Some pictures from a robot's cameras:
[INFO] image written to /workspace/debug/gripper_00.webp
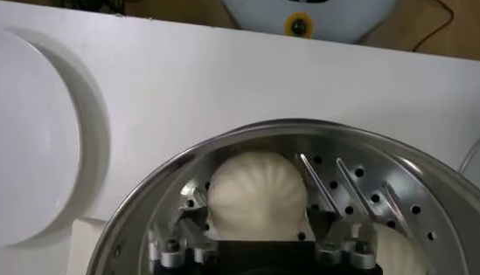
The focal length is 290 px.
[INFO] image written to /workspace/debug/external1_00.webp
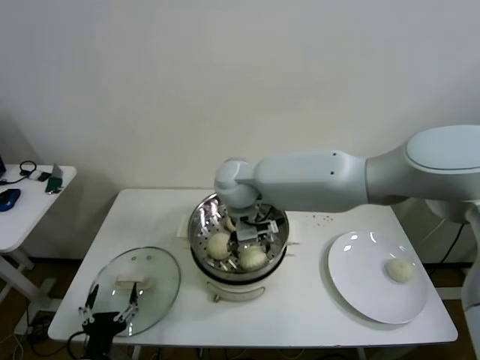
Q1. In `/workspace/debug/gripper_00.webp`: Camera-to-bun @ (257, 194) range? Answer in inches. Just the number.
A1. 8.8

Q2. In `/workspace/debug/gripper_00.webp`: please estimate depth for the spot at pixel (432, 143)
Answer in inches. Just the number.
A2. 14.2

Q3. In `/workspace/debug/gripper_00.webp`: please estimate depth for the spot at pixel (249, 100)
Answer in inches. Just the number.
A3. 15.3

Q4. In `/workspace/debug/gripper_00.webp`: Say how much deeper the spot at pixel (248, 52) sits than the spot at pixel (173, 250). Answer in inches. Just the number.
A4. 9.5

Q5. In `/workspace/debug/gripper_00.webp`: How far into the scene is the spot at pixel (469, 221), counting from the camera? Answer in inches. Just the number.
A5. 8.2

